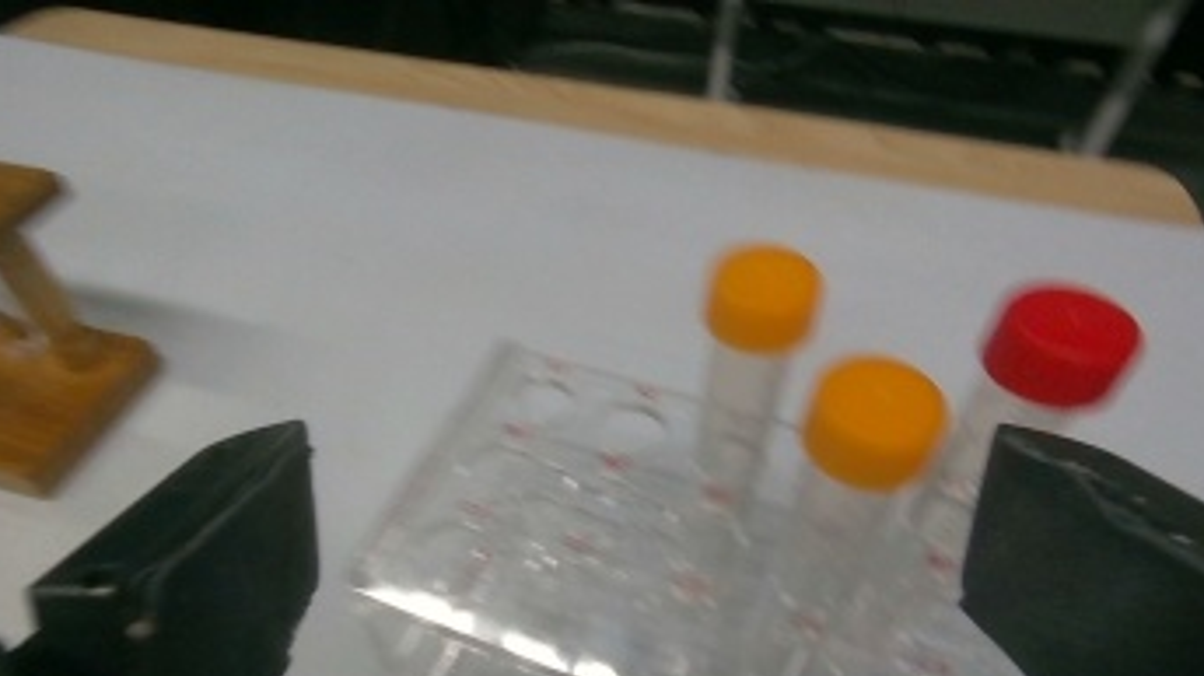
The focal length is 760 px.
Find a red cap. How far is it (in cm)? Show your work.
Location: (1065, 338)
Endpoints: (1033, 402), (1088, 292)
Apparent size = √((1088 - 1033)² + (402 - 292)²) = 123 px
True size ≈ 2.0 cm
Distance = focal length × true size / apparent size = 760 × 2.0 / 123 = 12.4 cm
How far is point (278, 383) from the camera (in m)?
0.292
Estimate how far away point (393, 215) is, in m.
0.367
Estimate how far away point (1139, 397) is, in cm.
28.1
